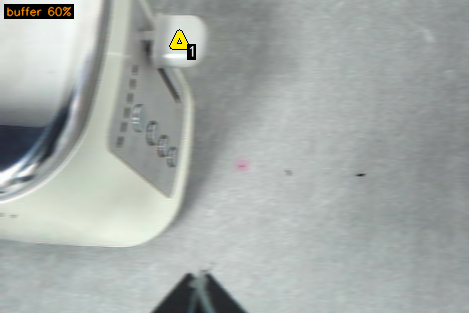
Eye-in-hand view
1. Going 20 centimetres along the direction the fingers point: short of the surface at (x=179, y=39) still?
No
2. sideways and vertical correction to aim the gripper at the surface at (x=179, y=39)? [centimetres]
1.3 centimetres to the left, 7.5 centimetres up
